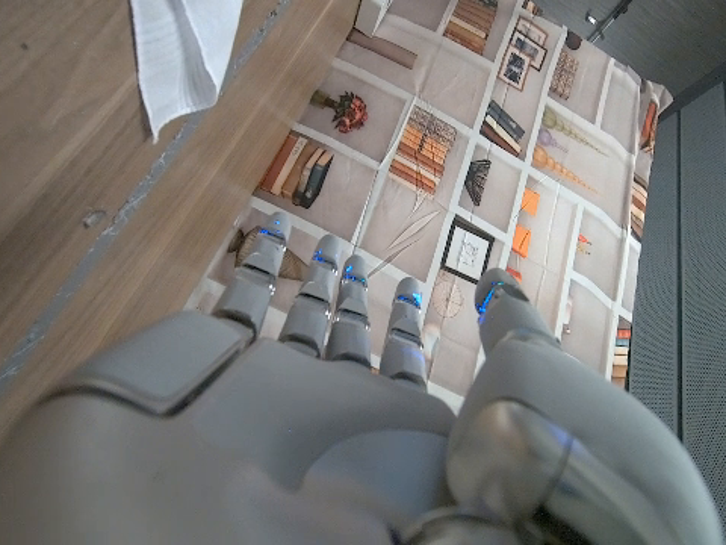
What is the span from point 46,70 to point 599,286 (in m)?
0.903

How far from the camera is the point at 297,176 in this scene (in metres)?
0.607

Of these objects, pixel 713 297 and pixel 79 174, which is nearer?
pixel 79 174

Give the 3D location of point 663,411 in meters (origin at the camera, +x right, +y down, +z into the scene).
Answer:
(1.107, 0.472, 1.196)

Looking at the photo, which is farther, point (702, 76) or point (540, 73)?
point (702, 76)

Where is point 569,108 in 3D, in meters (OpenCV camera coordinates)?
(0.521, -0.381, 0.848)

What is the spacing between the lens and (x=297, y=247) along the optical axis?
0.570m

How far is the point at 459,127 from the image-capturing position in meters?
0.738

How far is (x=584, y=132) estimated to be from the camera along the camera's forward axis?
0.841 m

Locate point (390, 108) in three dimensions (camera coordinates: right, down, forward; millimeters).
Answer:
(59, -314, 707)

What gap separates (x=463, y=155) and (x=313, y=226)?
0.364 meters

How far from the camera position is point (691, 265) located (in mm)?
1355

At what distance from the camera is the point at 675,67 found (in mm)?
1674

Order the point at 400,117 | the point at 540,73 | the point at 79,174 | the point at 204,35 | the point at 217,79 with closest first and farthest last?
the point at 79,174 → the point at 204,35 → the point at 217,79 → the point at 400,117 → the point at 540,73

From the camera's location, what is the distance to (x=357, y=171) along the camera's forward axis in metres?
0.642

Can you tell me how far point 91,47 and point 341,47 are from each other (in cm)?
64.9

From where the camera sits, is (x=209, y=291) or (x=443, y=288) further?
(x=443, y=288)

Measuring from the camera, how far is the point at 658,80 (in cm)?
174.4

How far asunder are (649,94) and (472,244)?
77.2cm

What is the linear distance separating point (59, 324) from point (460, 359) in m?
0.547

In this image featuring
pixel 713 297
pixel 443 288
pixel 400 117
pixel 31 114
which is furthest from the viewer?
pixel 713 297

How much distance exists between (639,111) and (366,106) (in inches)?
31.08

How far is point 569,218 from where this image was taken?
762 millimetres
